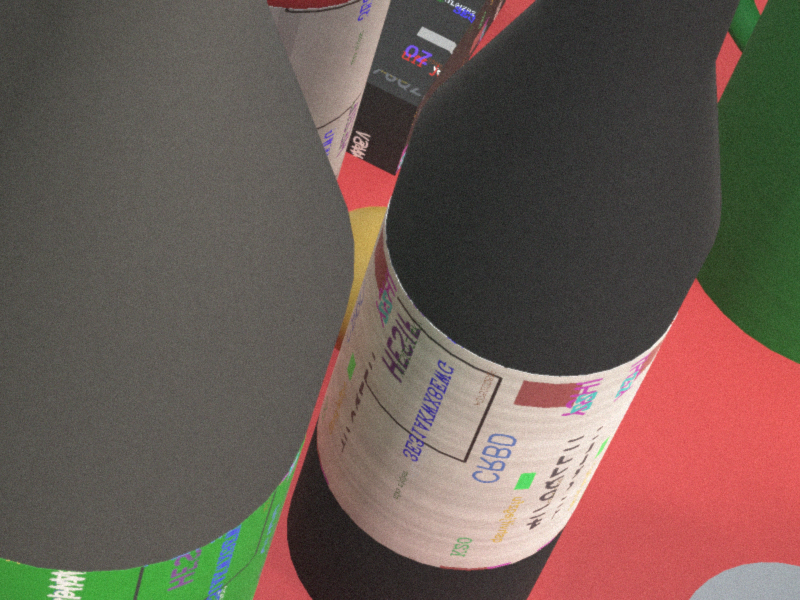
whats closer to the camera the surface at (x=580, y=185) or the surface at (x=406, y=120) the surface at (x=580, y=185)
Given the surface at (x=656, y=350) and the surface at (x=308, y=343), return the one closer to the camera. the surface at (x=308, y=343)
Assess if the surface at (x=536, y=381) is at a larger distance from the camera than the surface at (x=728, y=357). no
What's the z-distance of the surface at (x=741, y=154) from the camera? 0.573 meters
